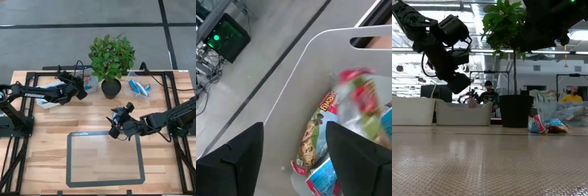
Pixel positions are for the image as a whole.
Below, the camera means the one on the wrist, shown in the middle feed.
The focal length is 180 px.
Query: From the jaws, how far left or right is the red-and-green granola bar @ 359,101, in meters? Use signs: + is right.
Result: +0.061
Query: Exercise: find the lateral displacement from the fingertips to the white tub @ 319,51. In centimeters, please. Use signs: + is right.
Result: +3.8
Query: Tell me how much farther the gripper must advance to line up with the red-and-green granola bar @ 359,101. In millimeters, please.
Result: 50
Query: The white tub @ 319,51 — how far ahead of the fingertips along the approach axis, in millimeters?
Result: 131
